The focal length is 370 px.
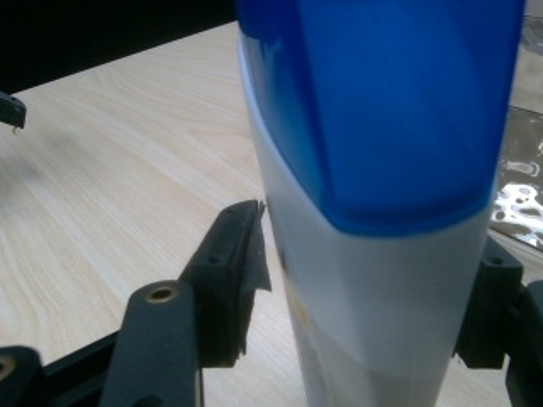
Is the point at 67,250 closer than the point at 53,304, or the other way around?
the point at 53,304

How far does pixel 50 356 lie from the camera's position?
0.19 m

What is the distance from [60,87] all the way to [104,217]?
1.023ft

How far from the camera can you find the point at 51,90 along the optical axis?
19.00 inches

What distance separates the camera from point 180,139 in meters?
0.34

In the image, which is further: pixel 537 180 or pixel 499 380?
pixel 537 180

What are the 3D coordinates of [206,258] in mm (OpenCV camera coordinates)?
(-13, 11, 74)

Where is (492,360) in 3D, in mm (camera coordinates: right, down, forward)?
(47, 33, 74)

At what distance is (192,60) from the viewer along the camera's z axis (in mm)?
510

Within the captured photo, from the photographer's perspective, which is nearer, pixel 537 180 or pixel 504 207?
pixel 537 180

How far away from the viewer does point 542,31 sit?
0.27m

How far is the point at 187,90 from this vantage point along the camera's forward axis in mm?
427

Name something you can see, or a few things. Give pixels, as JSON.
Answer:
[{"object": "bottle", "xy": [369, 170]}]

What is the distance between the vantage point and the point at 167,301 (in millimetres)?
67

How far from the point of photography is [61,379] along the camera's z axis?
61 mm

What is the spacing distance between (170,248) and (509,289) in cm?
19.8

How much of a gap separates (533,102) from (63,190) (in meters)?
0.39

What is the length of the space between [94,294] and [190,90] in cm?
27.7
